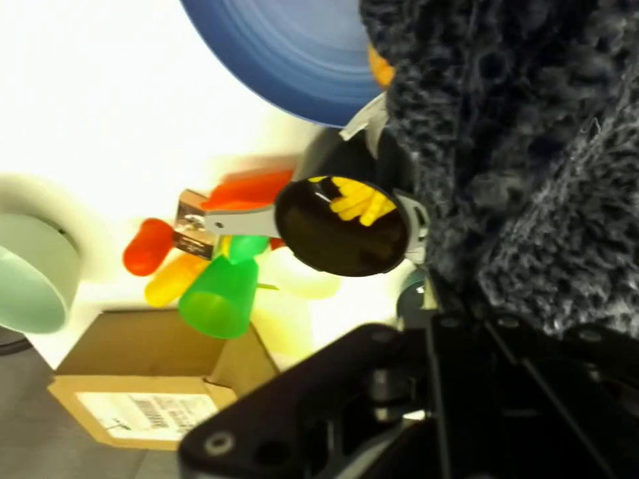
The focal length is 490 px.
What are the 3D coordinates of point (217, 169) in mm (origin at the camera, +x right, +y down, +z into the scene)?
(-103, -71, 508)

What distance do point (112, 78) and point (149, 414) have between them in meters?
0.443

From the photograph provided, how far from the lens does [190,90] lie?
17.82 inches

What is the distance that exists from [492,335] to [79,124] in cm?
50.1

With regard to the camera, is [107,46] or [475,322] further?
[107,46]

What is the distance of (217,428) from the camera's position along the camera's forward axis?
9.1 cm

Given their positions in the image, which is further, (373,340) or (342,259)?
(342,259)

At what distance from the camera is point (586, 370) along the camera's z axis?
0.096 meters

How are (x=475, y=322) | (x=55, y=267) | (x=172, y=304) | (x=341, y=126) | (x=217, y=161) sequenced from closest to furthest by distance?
(x=475, y=322) < (x=341, y=126) < (x=217, y=161) < (x=55, y=267) < (x=172, y=304)

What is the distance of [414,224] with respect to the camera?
15.24 inches

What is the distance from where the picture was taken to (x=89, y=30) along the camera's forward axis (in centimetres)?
43.7

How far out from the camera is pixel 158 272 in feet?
2.081

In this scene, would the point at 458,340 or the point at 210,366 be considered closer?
the point at 458,340

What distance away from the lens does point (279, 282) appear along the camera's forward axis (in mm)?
591

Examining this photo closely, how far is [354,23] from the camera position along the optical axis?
371 millimetres

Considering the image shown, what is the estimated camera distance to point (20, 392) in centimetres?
117.5

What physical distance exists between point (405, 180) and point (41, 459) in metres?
1.068

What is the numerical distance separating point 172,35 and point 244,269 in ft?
0.793

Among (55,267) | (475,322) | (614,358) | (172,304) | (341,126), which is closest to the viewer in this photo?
(614,358)

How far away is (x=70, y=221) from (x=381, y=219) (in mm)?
393

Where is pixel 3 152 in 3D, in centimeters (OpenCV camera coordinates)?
(-34.3, -9.6, 56.3)

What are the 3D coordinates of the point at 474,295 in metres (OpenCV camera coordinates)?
(0.046, 0.017, 0.140)
